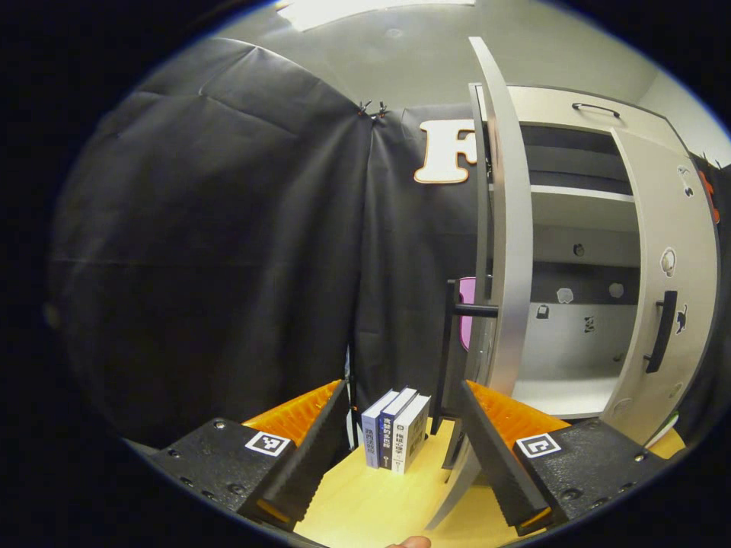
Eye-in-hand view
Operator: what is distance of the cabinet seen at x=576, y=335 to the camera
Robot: 42.2 centimetres.
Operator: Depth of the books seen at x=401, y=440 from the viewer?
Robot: 46.9 centimetres.
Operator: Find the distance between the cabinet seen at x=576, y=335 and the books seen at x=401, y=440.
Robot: 54.3 centimetres.
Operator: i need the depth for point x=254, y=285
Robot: 51.7 centimetres.
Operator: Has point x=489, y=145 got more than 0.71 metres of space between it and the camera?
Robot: No.
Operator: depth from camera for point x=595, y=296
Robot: 40.1 centimetres.
